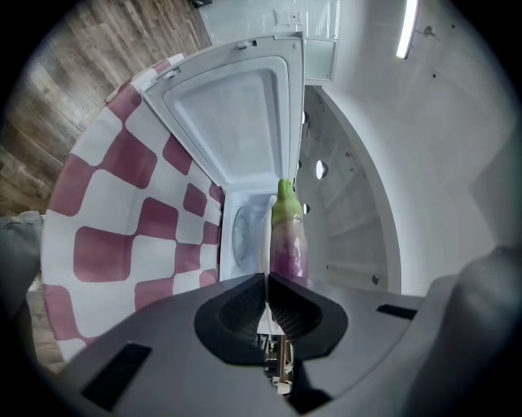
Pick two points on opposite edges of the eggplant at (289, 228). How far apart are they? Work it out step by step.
True size ≈ 3.1 cm
Endpoints: (271, 228), (303, 228)
Size in the image = 303 − 271 = 32 px
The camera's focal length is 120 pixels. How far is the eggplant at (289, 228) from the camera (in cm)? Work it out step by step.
Distance from the camera = focal length × true size / size in the image = 120 × 3.1 / 32 = 11.6 cm
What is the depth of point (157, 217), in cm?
17.9
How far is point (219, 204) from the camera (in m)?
0.417
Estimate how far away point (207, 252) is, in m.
0.328
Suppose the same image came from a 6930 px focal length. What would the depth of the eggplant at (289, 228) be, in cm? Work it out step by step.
Distance from the camera = focal length × true size / size in the image = 6930 × 3.1 / 32 = 671.3 cm
